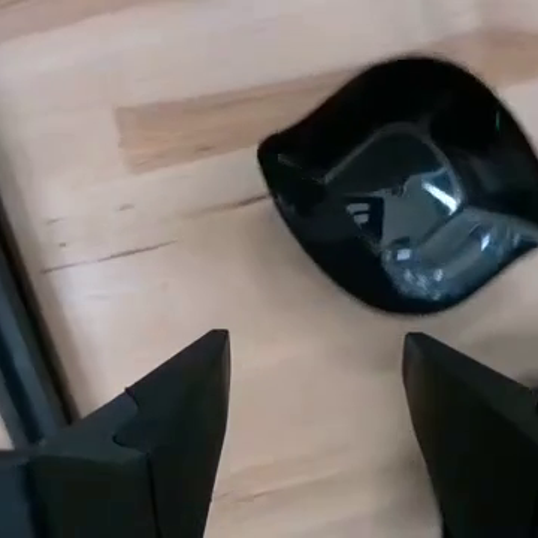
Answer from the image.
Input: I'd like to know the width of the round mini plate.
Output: 88 millimetres
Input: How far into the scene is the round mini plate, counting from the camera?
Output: 191 millimetres
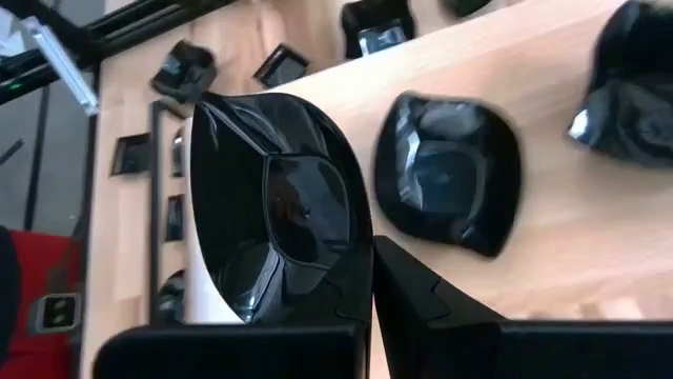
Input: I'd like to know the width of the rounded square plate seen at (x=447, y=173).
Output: 83 millimetres
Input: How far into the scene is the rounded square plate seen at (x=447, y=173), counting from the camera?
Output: 187 millimetres
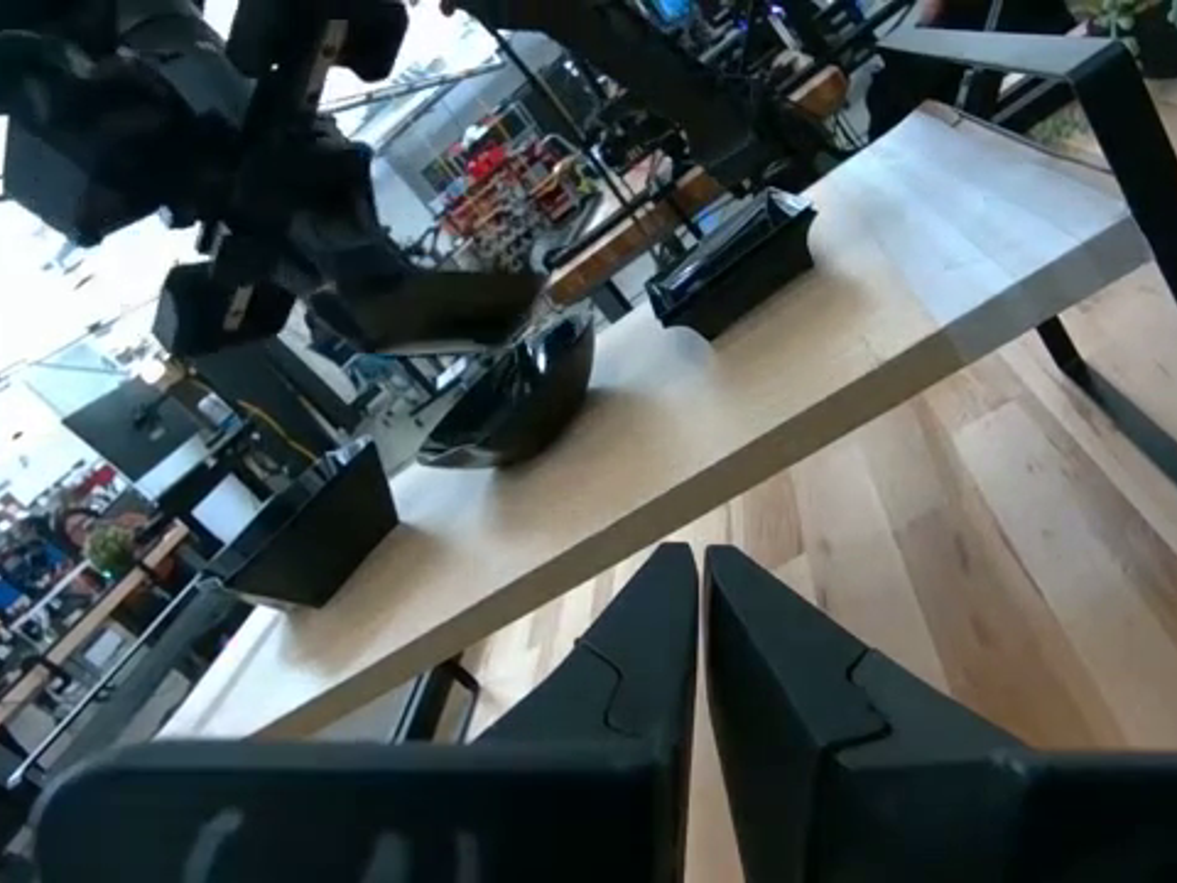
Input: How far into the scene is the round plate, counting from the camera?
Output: 309 millimetres
